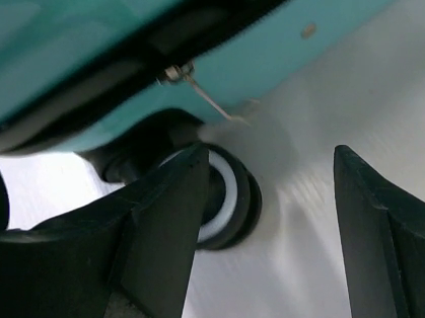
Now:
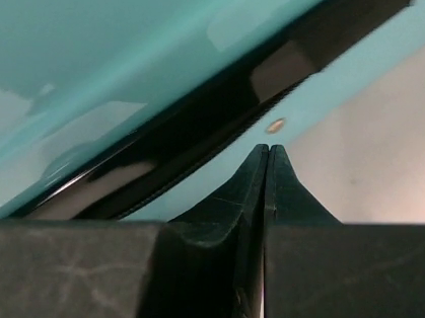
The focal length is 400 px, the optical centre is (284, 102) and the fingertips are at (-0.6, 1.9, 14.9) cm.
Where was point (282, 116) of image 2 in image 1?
[314, 20]
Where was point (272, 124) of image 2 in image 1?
[306, 25]
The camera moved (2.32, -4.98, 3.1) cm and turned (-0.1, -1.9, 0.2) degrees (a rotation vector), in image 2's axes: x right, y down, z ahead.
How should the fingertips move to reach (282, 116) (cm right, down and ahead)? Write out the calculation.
Same point in image 1: (314, 20)
Lens distortion: small
Without the rotation = (314, 20) rotated by (0.1, 1.9, -0.2) degrees = (327, 19)
Parallax in y = 19 − 116 = -97 px
Pixels from centre = 19 − 102 = -83 px
Depth = (focal length × move down − pixels from centre × move ahead) ÷ parallax = (400 × (-4.98) − (-83) × 3.1) ÷ (-97) = (-1992 − (-257.3)) ÷ (-97) = -1734.7 ÷ (-97) = 17.9 cm
Right of the camera = (x − centre x) × depth ÷ focal length = (282 − 284) × 17.9 ÷ 400 = -0.1 cm
Down from the camera = (y − centre y) × depth ÷ focal length = (116 − 102) × 17.9 ÷ 400 = 0.6 cm
From the fingertips = (right, down, depth) − fingertips = (-0.1, 0.6, 17.9) − (-0.6, 1.9, 14.9) = (0.5, -1.3, 3.0) cm
Would the fingertips close on that exact spot? no
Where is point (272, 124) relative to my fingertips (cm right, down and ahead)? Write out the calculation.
Same point in image 1: (306, 25)
Lens distortion: small
Without the rotation = (306, 25) rotated by (0.1, 1.9, -0.2) degrees = (319, 24)
Parallax in y = 24 − 124 = -100 px
Pixels from centre = 24 − 102 = -78 px
Depth = (focal length × move down − pixels from centre × move ahead) ÷ parallax = (400 × (-4.98) − (-78) × 3.1) ÷ (-100) = (-1992 − (-241.8)) ÷ (-100) = -1750.2 ÷ (-100) = 17.5 cm
Right of the camera = (x − centre x) × depth ÷ focal length = (272 − 284) × 17.5 ÷ 400 = -0.5 cm
Down from the camera = (y − centre y) × depth ÷ focal length = (124 − 102) × 17.5 ÷ 400 = 1.0 cm
From the fingertips = (right, down, depth) − fingertips = (-0.5, 1.0, 17.5) − (-0.6, 1.9, 14.9) = (0.1, -0.9, 2.6) cm
Would the fingertips close on that exact spot? no
